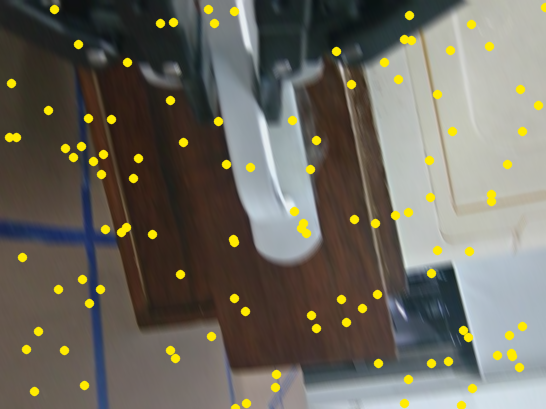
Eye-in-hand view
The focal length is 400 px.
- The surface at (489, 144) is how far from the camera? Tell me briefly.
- Depth: 0.261 m.
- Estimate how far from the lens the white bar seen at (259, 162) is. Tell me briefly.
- Close to 0.140 m.
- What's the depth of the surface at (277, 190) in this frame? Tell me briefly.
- That's 0.145 m.
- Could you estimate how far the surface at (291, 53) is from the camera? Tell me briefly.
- Roughly 0.101 m from the viewpoint.
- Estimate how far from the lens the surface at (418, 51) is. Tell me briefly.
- It's roughly 0.263 m from the lens.
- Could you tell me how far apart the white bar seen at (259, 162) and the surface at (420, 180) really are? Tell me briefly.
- About 0.167 m apart.
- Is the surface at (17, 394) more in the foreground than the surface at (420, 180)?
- Yes.
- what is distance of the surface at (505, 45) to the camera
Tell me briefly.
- Maybe 0.255 m.
